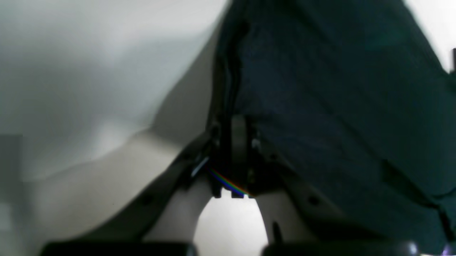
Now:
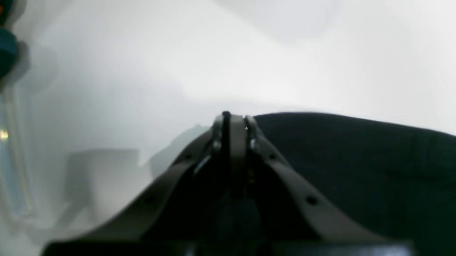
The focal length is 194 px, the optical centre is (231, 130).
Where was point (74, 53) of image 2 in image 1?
out of view
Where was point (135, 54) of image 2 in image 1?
out of view
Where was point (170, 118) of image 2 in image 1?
out of view
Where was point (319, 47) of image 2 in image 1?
out of view
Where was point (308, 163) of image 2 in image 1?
[339, 23]
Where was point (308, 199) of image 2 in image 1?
on the gripper
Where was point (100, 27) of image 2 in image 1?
out of view
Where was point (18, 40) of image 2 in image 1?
out of view
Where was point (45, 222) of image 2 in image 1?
out of view
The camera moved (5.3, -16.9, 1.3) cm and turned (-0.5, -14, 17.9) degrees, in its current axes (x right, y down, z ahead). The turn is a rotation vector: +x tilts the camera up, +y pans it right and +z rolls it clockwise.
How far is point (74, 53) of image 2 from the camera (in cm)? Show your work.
Same point in image 1: out of view, so can't triangulate
Depth ≈ 15.2 cm
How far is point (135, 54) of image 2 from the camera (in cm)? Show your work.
Same point in image 1: out of view, so can't triangulate
Depth ≈ 15.5 cm
